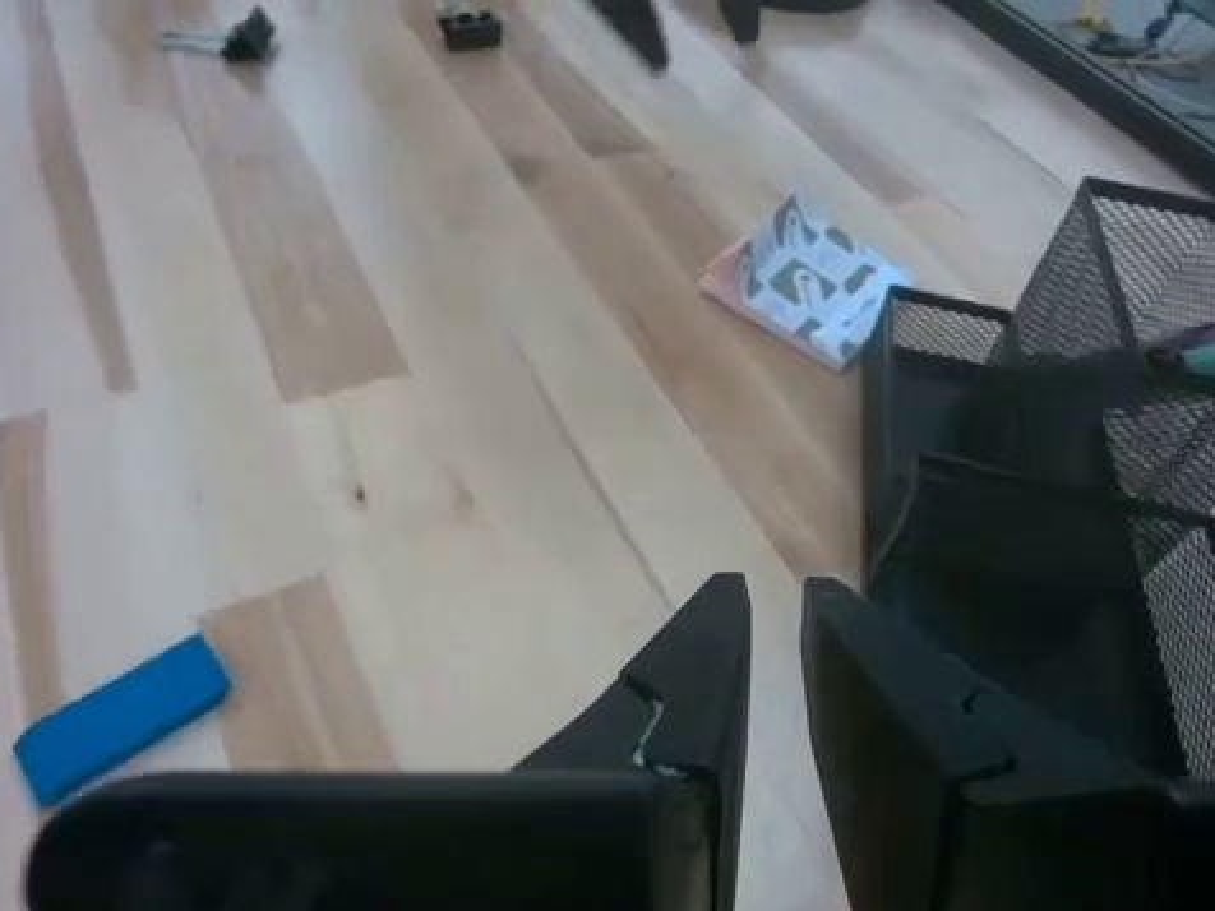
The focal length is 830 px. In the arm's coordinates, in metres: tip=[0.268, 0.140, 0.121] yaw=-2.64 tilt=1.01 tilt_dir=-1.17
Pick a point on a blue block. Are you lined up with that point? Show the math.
Blue block: at (169, 690)
Going straight down, the gripper lands at: (647, 851)
Error right in the image ≈ -0.134 m
Error up in the image ≈ 0.035 m
Image right, in the arm's axes = (cos(yaw), sin(yaw)) = (cos(-2.64), sin(-2.64)) = (-0.877, -0.481)
Image up, in the arm's axes = (-sin(yaw), cos(yaw)) = (0.481, -0.877)
Move = error right × image right + error up × image up = -0.134 × (-0.877, -0.481) + 0.035 × (0.481, -0.877) = (0.134, 0.034) m
Target = tip + move = (0.268, 0.140) + (0.134, 0.034) = (0.402, 0.174) m
Length of the move = √(0.134² + 0.034²) = 0.138 m
Lined up (within 0.02 m)? 0.138 ≥ 0.02, so no
